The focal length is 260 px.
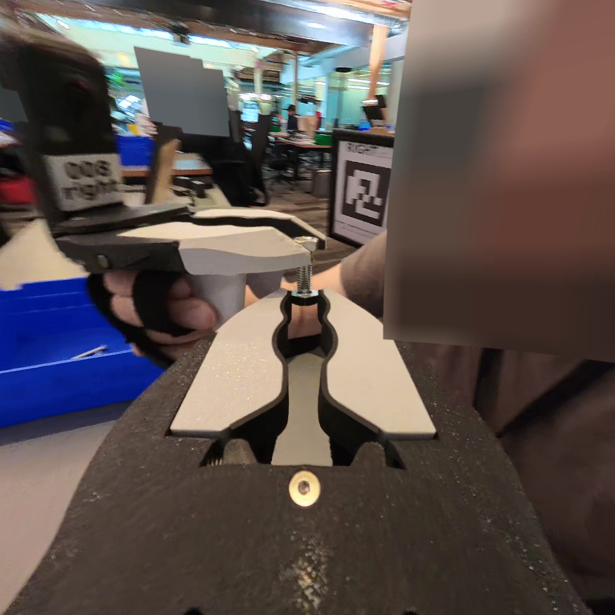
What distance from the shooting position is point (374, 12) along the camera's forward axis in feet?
15.944

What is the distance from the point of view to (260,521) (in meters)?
0.045

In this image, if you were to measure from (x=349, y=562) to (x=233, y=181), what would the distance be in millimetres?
2217

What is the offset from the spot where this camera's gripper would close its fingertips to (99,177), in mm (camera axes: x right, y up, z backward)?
(-129, 73, -17)

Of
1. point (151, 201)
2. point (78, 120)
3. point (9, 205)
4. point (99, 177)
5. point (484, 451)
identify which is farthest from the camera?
point (9, 205)

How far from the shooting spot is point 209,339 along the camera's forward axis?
0.091 metres

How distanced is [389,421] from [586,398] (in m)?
0.267

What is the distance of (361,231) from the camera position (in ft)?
2.592

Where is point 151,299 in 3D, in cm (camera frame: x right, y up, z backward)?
(-7.7, 0.4, -12.7)

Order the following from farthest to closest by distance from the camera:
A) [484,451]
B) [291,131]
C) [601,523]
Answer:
[291,131] → [601,523] → [484,451]

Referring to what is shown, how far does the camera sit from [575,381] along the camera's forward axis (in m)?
0.222

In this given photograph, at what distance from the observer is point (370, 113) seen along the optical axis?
8.529 ft

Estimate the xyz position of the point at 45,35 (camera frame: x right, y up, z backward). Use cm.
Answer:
(-12.2, 12.7, -12.0)

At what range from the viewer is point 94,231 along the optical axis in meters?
0.135

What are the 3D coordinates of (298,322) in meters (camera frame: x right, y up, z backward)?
(-0.014, -0.023, -0.411)

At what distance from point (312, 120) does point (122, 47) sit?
400.2 centimetres

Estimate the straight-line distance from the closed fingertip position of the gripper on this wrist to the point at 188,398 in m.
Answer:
0.087

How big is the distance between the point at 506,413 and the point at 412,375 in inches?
10.97

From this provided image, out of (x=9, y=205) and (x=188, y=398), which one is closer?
(x=188, y=398)

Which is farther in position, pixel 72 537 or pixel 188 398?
pixel 188 398

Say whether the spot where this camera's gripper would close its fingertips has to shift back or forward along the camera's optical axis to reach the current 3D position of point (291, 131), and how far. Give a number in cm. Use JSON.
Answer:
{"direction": "forward", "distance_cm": 453.3}

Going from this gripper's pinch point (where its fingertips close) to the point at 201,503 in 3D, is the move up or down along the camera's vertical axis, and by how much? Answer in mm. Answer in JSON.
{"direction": "down", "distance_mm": 44}

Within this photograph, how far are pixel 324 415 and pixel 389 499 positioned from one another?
0.028 meters

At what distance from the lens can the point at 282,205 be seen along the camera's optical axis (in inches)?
147.61

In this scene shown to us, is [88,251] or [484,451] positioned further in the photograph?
[88,251]

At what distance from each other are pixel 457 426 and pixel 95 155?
22.3cm

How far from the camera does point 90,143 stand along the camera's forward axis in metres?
0.149
